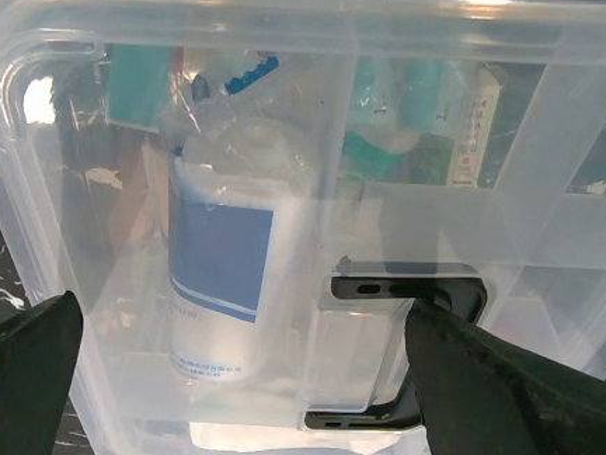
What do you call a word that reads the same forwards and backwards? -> It is called a palindrome.
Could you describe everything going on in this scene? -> A clear plastic container holds a white cylindrical item with a blue label, wrapped in clear plastic, along with some teal and green items toward the back. A black, frame-like object with rounded corners is visible at the lower right. Two dark gripper fingers reach in from the bottom left and right edges.
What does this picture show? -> It shows a translucent plastic container with a plastic-wrapped white and blue cylinder and some teal items in it, with dark gripper fingers in the foreground.
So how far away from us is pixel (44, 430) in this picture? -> 4.6 in
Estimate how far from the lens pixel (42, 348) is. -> 4.6 in
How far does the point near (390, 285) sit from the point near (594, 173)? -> 2.0 in
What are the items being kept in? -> A clear plastic container
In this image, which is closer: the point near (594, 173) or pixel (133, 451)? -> the point near (594, 173)
